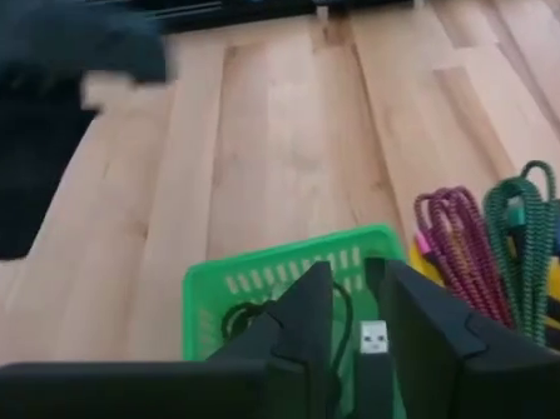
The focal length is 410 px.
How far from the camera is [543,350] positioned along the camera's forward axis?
0.193 ft

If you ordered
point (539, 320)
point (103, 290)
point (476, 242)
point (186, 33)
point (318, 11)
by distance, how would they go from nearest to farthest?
point (539, 320) < point (476, 242) < point (103, 290) < point (318, 11) < point (186, 33)

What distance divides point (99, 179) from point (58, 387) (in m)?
0.344

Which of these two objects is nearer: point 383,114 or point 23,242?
point 23,242

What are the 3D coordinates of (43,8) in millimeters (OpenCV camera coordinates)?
(-63, -54, 115)

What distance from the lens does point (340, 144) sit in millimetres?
330

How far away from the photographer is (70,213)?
0.335m

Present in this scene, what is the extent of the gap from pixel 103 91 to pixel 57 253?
19.0cm

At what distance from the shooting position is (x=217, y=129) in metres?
0.365

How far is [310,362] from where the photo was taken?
0.061 m

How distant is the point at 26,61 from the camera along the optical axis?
0.380 ft

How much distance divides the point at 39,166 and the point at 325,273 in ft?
0.489

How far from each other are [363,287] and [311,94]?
0.209 meters

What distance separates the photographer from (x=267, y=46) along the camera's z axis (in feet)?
1.408

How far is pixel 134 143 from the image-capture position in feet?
1.222

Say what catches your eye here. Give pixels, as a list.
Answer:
- green basket (253, 308)

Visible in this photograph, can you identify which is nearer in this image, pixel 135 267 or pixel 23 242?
pixel 23 242

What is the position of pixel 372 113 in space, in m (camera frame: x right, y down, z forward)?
(0.081, -0.083, 0.344)
